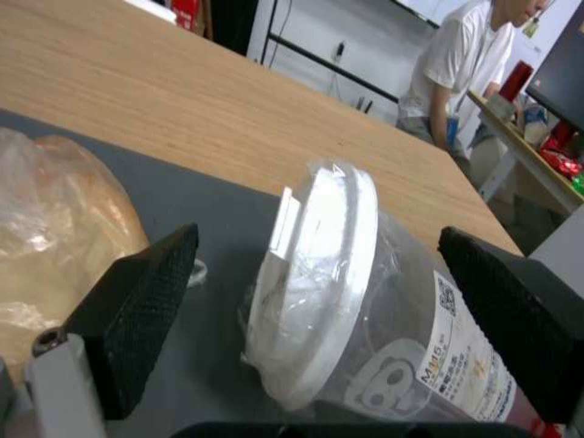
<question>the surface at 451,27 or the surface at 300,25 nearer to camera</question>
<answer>It looks like the surface at 451,27 is nearer.</answer>
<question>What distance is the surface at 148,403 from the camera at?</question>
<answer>0.4 ft, roughly.</answer>
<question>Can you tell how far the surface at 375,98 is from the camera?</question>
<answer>The camera is 8.6 ft from the surface at 375,98.</answer>
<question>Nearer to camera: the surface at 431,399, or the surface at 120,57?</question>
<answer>The surface at 431,399, it seems.</answer>
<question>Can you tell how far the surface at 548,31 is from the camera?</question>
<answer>Approximately 7.5 ft.</answer>
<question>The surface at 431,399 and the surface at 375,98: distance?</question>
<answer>roughly 9.0 ft</answer>
